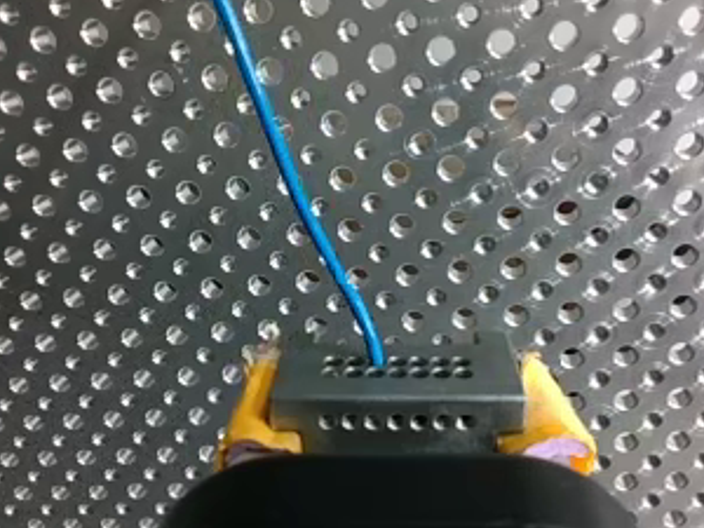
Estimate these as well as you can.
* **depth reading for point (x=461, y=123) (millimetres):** 247
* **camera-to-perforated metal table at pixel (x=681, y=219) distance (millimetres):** 246
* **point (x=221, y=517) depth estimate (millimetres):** 79
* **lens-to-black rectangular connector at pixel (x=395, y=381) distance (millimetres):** 117
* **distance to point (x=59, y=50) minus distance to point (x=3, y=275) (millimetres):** -43
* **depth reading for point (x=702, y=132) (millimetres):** 234
